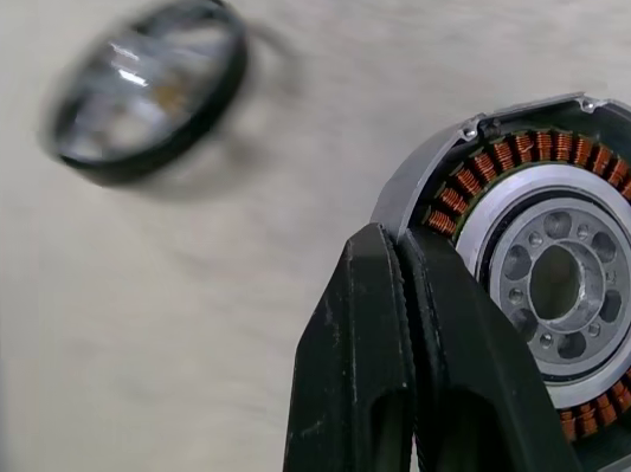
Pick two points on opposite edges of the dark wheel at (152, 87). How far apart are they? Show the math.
Physical size ≈ 8.1 cm
Edges: (80, 170), (225, 5)
Size in the image = √((225 - 80)² + (170 - 5)²) = 220 px
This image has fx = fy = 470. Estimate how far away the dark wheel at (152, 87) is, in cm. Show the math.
Distance from the camera = focal length × physical size / size in the image = 470 × 8.1 / 220 = 17.3 cm
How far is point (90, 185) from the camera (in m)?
0.179
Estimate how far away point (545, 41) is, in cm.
17.5
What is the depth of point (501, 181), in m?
0.105
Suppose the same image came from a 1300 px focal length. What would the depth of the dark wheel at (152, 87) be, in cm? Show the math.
Distance from the camera = focal length × physical size / size in the image = 1300 × 8.1 / 220 = 47.9 cm
